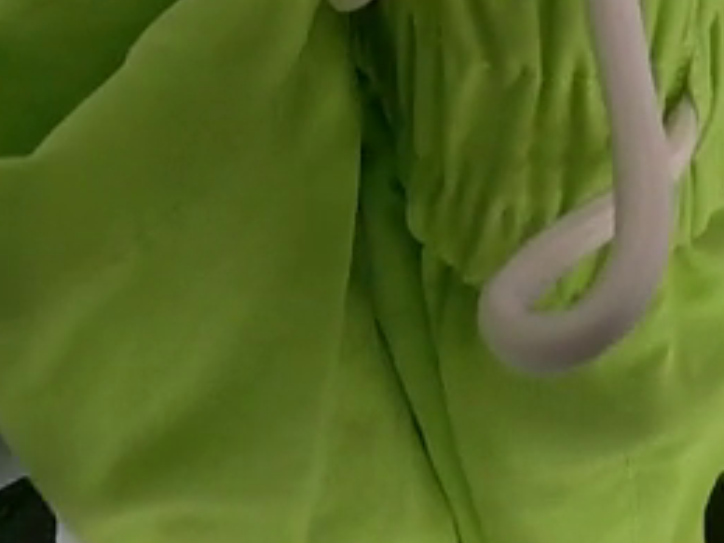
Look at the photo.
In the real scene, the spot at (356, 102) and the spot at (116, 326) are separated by 0.04 metres, point to point.
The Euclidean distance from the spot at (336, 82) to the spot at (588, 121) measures 0.03 metres.
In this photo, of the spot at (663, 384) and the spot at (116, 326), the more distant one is the spot at (663, 384).
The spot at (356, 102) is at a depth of 0.13 metres.
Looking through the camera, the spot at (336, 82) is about 0.12 metres away.
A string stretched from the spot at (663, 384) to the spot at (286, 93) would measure 0.07 metres.
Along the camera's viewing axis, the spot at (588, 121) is 0.11 metres out.
